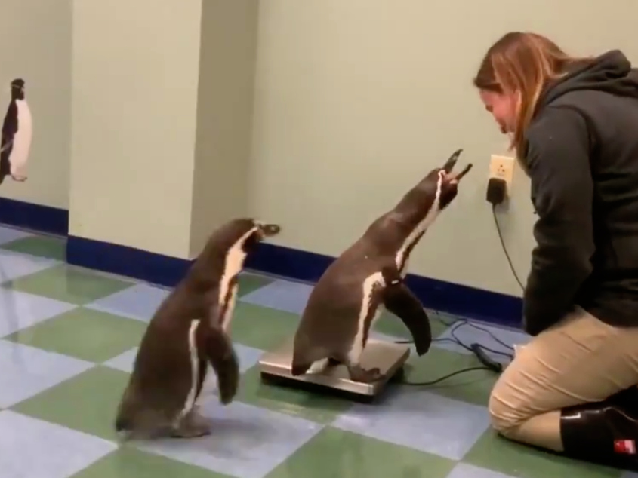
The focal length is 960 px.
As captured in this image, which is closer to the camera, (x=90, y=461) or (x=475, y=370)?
(x=90, y=461)

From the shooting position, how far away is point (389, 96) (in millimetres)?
3007

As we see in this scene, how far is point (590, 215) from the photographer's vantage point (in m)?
1.98

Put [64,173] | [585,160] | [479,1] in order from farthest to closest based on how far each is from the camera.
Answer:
[64,173] > [479,1] > [585,160]

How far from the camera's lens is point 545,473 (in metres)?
2.07

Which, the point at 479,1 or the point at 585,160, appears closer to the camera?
the point at 585,160

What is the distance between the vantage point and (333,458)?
2.06 metres

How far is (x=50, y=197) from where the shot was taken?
354 centimetres

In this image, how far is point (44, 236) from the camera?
3.55 metres

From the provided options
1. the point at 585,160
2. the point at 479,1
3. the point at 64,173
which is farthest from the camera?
the point at 64,173

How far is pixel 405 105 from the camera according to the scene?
2.99 m

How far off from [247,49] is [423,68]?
60 cm

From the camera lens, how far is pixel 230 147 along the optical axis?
316 cm

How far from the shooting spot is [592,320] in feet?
6.86

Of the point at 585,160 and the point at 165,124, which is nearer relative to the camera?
the point at 585,160

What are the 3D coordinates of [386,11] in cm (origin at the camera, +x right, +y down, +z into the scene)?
(21, -70, 297)

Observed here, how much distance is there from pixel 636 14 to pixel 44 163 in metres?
2.09

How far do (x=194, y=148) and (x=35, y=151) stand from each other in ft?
2.72

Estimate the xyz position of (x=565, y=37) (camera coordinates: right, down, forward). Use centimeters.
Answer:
(71, -58, 277)

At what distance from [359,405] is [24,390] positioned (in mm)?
797

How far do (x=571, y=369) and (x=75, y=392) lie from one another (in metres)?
1.15

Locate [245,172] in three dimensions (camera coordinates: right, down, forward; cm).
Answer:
(-25, -23, 326)

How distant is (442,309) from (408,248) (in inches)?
29.3
